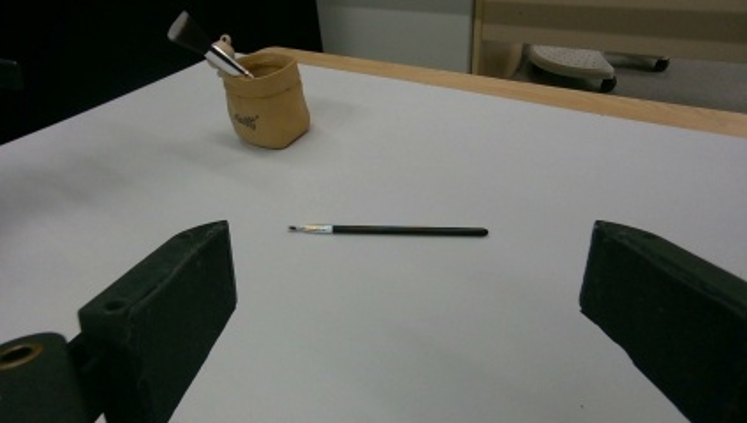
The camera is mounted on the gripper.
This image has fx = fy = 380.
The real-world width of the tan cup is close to 0.076 m.
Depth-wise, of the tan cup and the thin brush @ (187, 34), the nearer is the thin brush.
